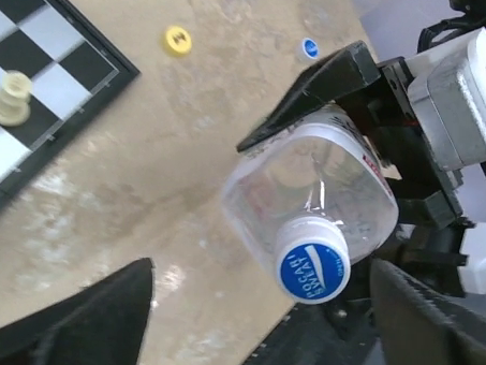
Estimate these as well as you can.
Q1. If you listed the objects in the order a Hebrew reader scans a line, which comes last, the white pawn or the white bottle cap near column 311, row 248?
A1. the white pawn

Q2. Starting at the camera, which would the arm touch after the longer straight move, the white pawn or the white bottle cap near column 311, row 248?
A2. the white pawn

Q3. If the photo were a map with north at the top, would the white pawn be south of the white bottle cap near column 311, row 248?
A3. no

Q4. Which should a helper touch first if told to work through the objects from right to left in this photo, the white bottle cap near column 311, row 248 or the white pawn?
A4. the white bottle cap

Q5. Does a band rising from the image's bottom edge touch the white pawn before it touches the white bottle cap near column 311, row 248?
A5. no

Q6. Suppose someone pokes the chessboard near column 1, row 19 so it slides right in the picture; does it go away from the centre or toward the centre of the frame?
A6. toward the centre

